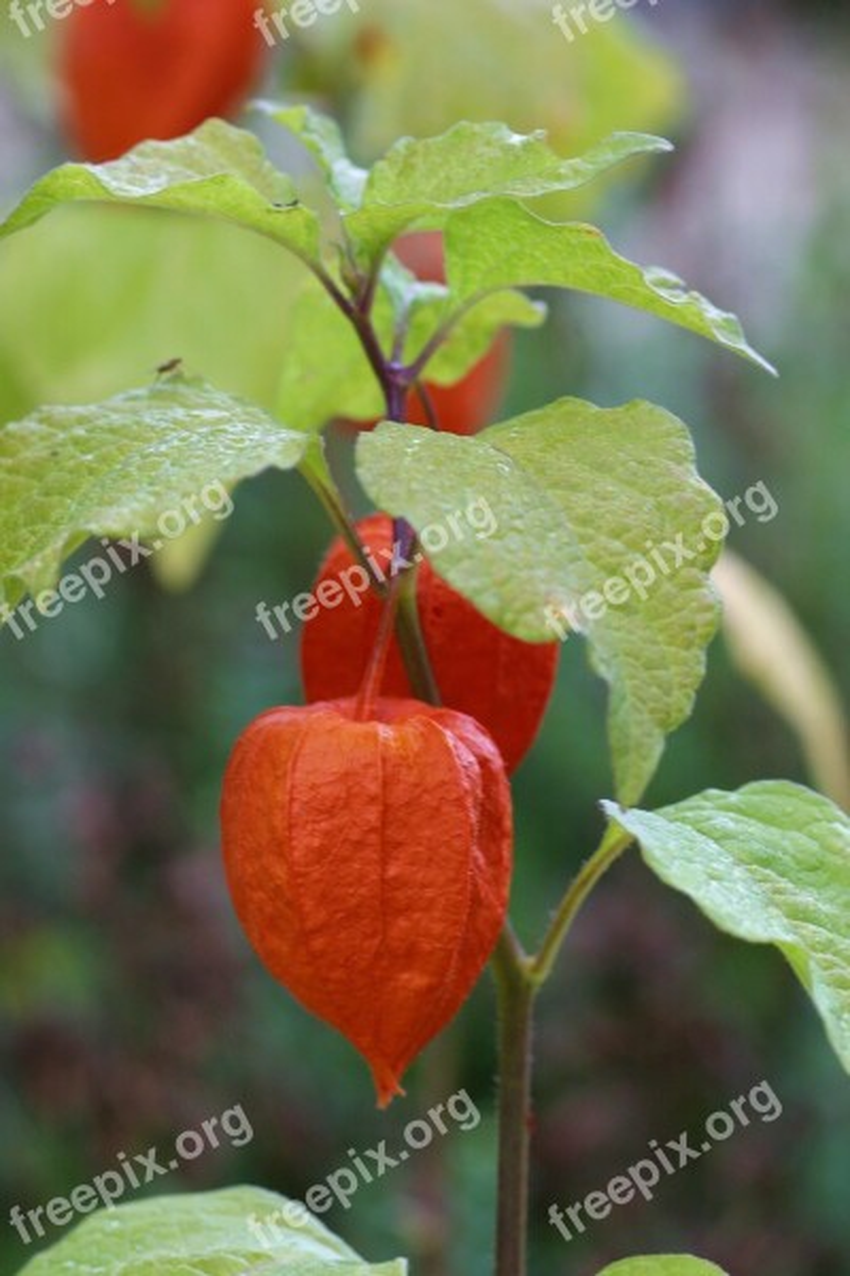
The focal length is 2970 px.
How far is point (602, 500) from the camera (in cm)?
39.2
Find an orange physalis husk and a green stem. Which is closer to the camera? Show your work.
Orange physalis husk: pixel (370, 866), depth ≈ 39.5 cm
Green stem: pixel (576, 902), depth ≈ 43.7 cm
Depths: 39.5 < 43.7
Closer: orange physalis husk
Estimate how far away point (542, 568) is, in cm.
37.4
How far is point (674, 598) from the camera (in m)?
0.389
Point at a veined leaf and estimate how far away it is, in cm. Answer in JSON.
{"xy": [579, 545], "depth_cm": 38.4}
